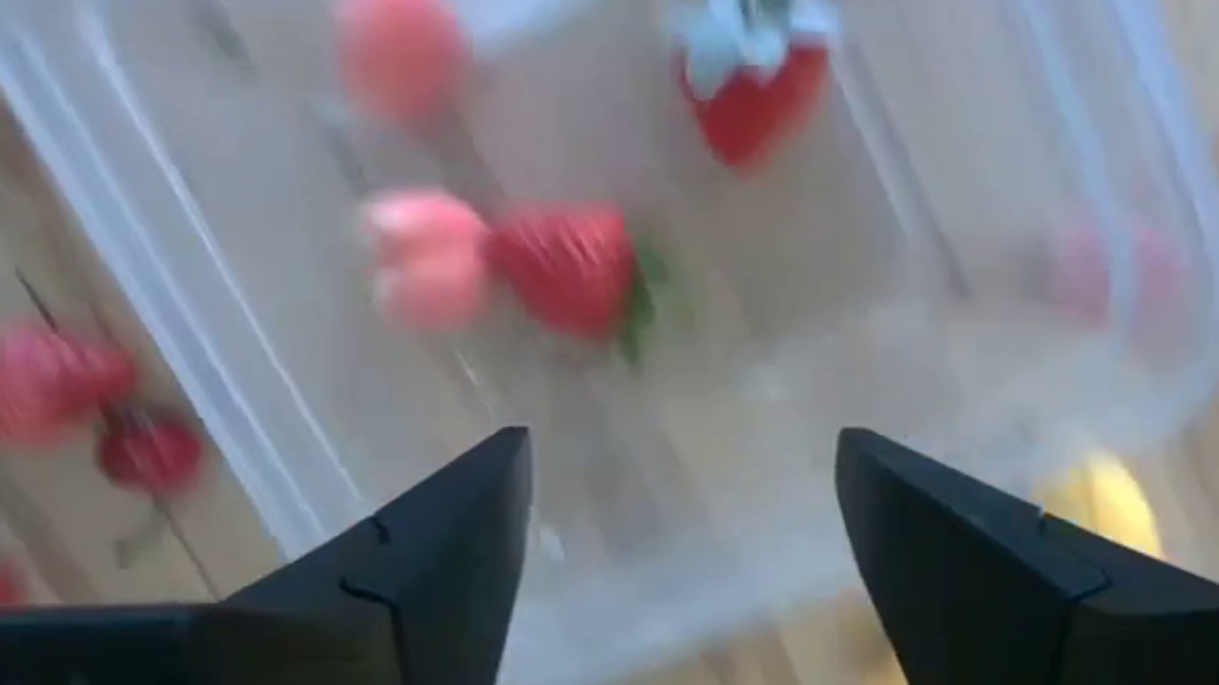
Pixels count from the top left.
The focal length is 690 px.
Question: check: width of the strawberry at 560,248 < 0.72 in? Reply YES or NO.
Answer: NO

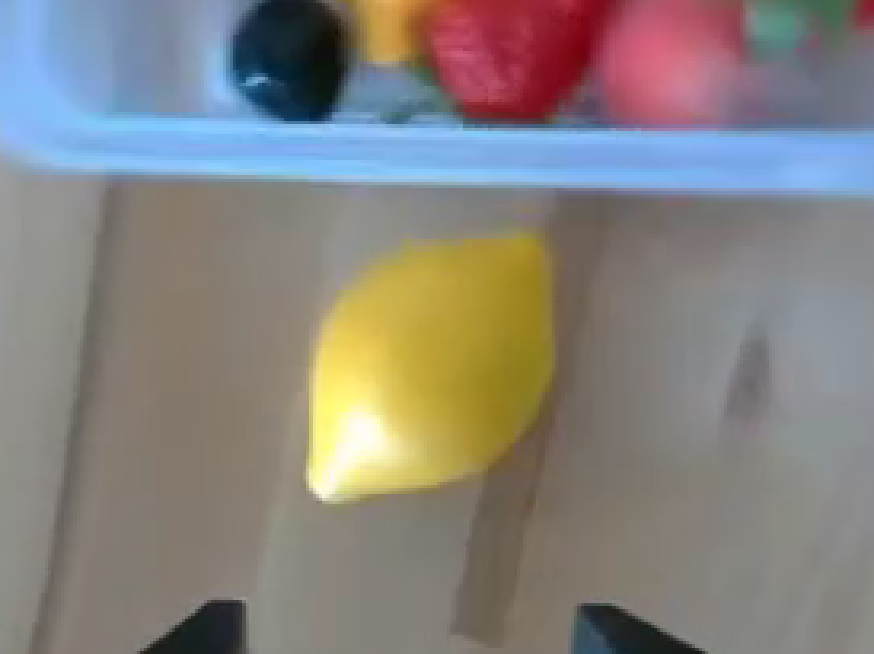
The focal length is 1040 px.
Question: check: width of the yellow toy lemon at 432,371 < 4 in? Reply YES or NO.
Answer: YES

